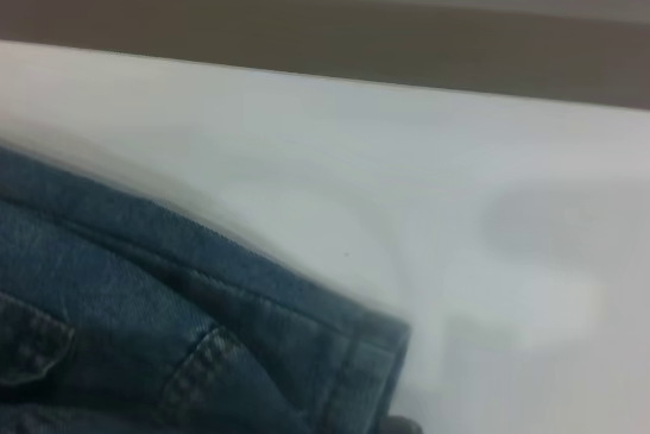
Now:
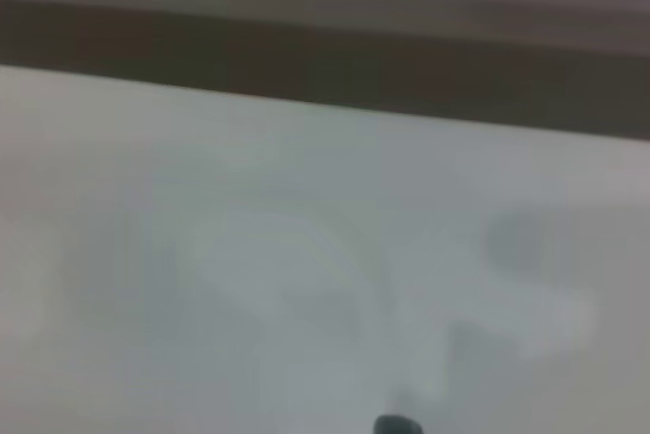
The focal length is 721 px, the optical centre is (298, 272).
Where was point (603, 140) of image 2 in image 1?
[609, 111]
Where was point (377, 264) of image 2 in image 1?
[371, 245]
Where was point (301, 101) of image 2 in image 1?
[289, 73]
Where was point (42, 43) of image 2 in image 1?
[15, 15]
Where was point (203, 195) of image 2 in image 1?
[188, 174]
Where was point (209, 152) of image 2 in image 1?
[193, 128]
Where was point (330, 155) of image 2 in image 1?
[321, 130]
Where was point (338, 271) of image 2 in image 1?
[330, 253]
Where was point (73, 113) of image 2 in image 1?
[49, 88]
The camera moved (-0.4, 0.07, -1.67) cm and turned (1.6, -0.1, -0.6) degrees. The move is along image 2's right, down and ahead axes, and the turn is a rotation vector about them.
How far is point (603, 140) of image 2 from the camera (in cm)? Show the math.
Match in image 1: (609, 111)
Lens distortion: small
Corrected for the turn = (609, 111) rotated by (-1.6, 0.1, 0.6) degrees = (610, 135)
Shift in x = 610 - 603 = 7 px, too small to triangulate
Depth ≈ 32.6 cm
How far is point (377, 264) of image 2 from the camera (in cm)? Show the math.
Match in image 1: (371, 245)
Lens distortion: small
Corrected for the turn = (371, 245) rotated by (-1.6, 0.1, 0.6) degrees = (372, 266)
Shift in x = 372 - 377 = -5 px, too small to triangulate
Depth ≈ 33.7 cm
